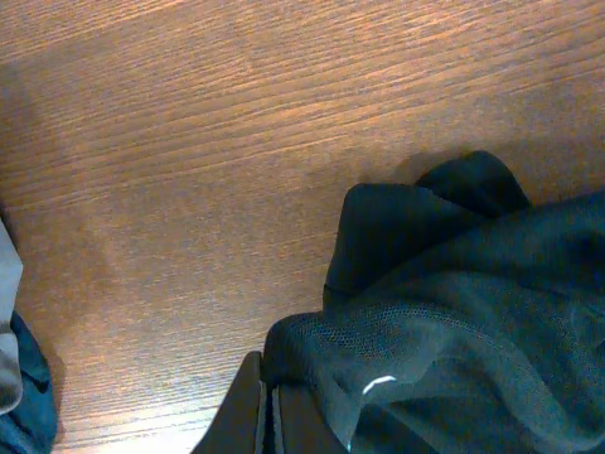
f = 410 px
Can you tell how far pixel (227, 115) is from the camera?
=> About 25.1 cm from the camera.
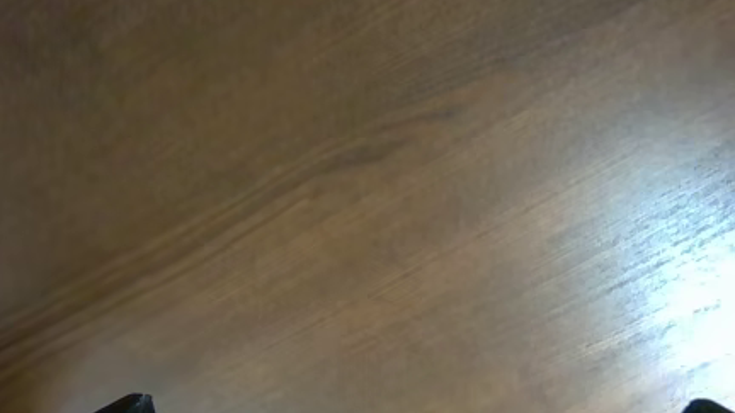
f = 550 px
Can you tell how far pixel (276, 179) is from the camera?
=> About 34.3 cm from the camera.
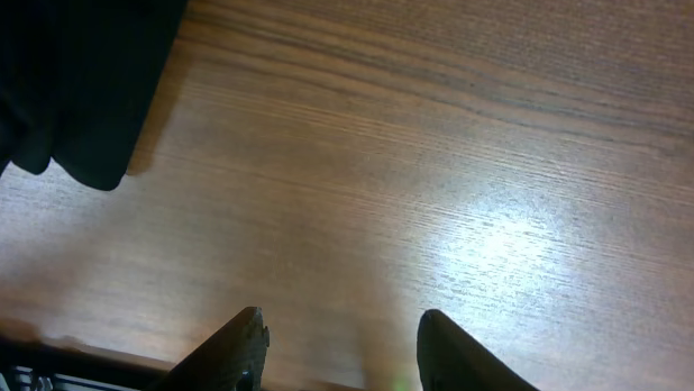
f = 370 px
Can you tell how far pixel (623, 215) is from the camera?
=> About 24.2 cm from the camera.
